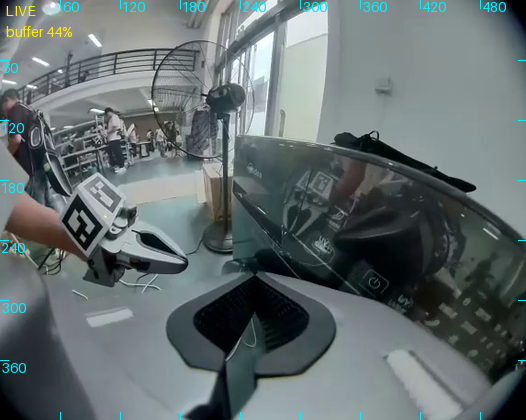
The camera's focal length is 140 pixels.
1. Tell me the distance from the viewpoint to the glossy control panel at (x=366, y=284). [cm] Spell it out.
Eight centimetres.
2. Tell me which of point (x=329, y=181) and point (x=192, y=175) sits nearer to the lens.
Point (x=329, y=181).
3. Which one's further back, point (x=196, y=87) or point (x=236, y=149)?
Point (x=196, y=87).
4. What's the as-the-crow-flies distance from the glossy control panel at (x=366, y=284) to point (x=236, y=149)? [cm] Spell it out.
Twenty-seven centimetres.
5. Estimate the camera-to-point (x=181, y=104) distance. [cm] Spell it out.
Three hundred four centimetres.
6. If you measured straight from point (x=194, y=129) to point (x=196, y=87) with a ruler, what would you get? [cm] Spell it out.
One hundred sixty-six centimetres.
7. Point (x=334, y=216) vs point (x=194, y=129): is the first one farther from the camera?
No.
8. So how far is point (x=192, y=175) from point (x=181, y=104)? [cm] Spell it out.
Two hundred seventy-five centimetres.
